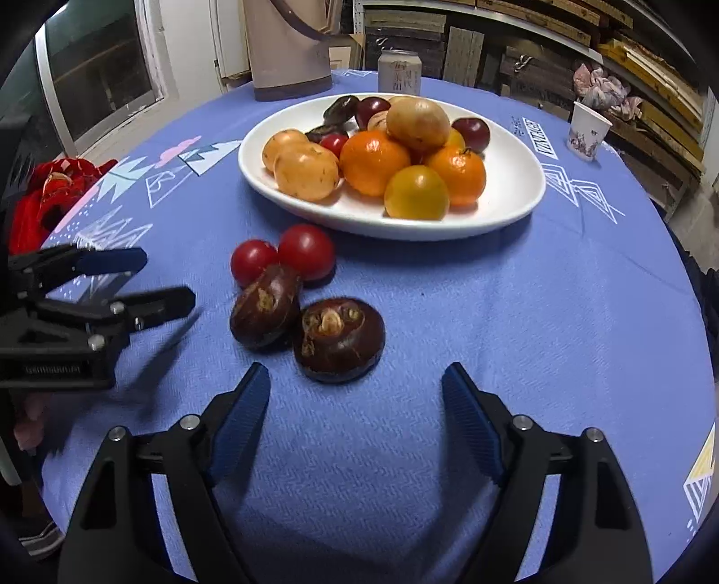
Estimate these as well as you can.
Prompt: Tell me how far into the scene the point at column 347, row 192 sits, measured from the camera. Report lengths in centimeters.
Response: Approximately 18.8 centimeters.

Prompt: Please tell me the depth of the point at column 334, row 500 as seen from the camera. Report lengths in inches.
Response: 3.5 inches, roughly.

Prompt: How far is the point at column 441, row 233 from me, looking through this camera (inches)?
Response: 5.3 inches from the camera.

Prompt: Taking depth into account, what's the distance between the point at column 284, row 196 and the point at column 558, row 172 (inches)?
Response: Best guess: 12.5 inches.

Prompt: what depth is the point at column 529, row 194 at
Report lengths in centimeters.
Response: The point at column 529, row 194 sits about 15.9 centimeters away.

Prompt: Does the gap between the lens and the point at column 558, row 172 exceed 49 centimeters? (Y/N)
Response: N.

